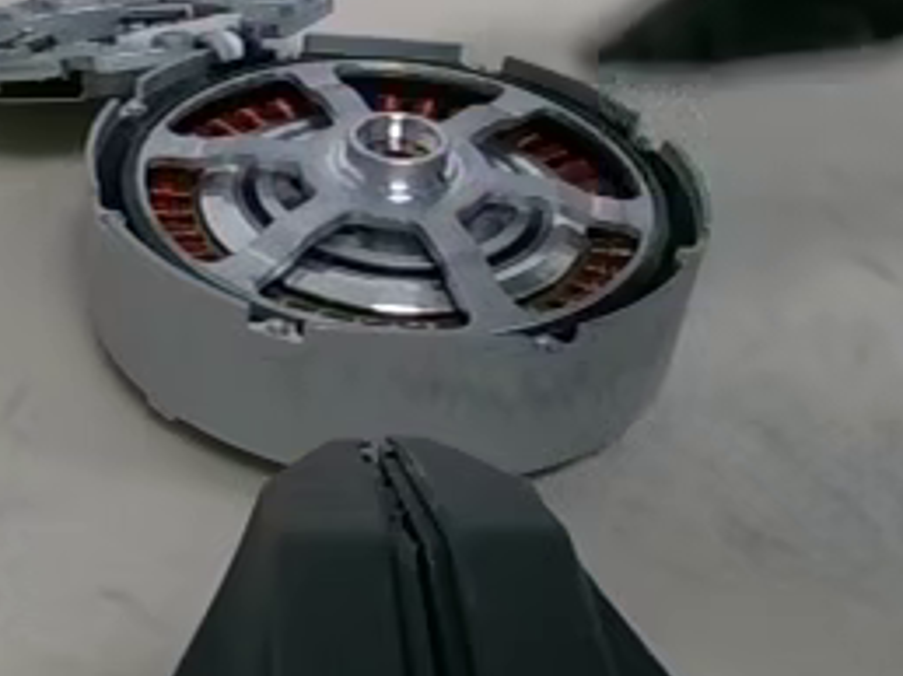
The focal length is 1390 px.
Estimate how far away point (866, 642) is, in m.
0.174
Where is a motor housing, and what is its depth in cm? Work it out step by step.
Pixel: (376, 366)
Opposite edges: (90, 234), (698, 268)
Size in pixels = √((698 − 90)² + (268 − 234)²) = 609 px
Actual size ≈ 8.5 cm
Distance = focal length × actual size ÷ size in pixels = 1390 × 8.5 ÷ 609 = 19.4 cm
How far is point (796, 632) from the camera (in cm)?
17.5
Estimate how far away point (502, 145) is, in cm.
22.0
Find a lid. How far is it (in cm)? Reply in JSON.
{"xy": [89, 36], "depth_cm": 25.7}
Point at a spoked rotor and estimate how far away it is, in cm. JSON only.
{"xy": [390, 190], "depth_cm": 20.3}
